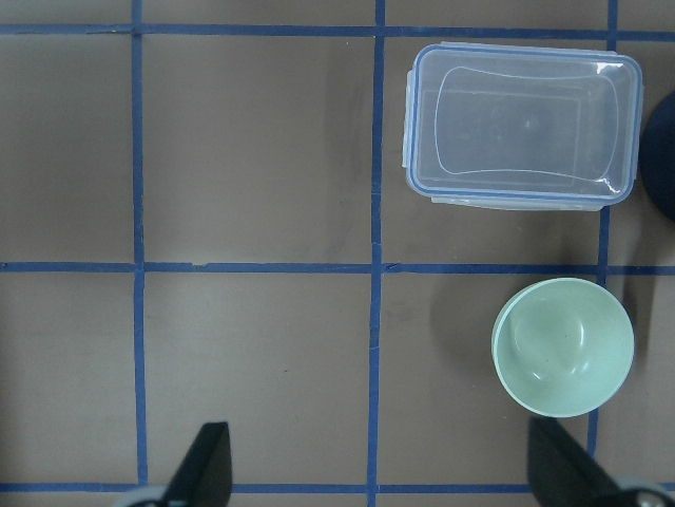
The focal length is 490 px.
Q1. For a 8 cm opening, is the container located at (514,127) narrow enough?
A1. No

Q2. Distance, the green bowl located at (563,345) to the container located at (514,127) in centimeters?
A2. Around 23.7 cm

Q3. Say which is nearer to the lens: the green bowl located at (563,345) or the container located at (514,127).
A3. The container

